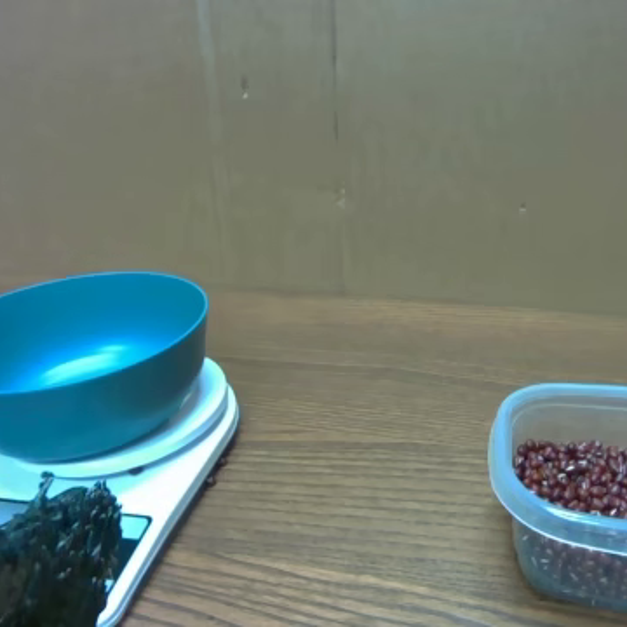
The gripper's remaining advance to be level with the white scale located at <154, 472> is 20cm.
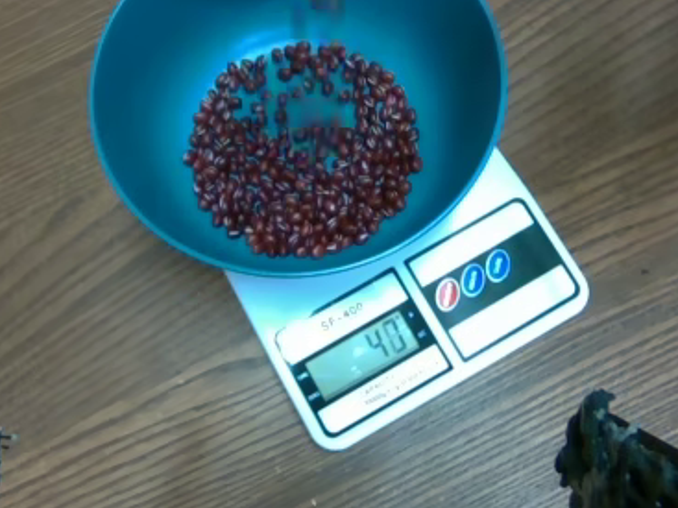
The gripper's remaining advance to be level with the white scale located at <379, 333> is 17cm.
